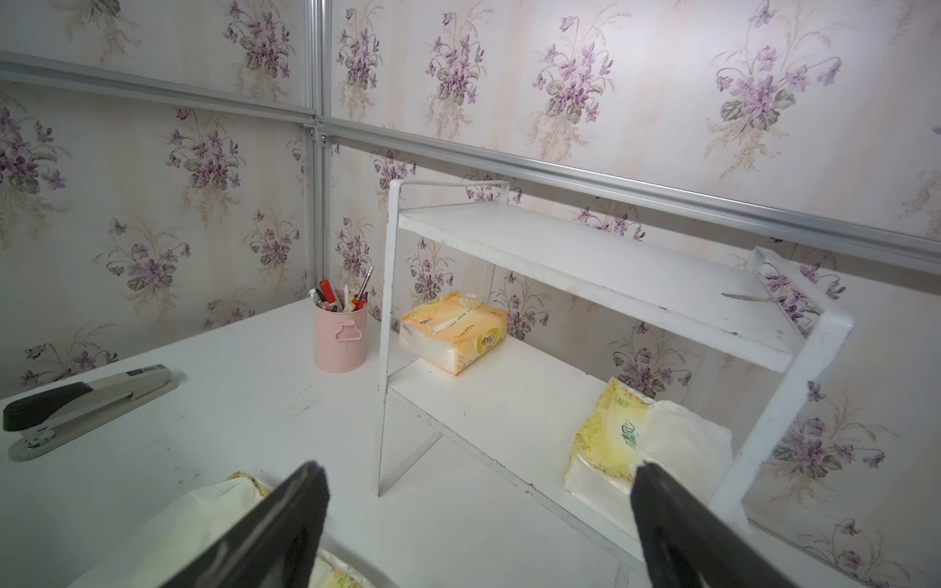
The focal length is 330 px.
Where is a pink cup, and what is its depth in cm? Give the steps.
Position in the image: (341, 341)
Edge pixels: (340, 312), (340, 372)
Apparent size = 372 − 312 = 60 px
True size ≈ 11.1 cm
Distance from the camera = focal length × true size / apparent size = 330 × 11.1 / 60 = 61.0 cm
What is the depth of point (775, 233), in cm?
39.2
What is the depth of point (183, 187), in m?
0.585
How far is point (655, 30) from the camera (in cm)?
43.5
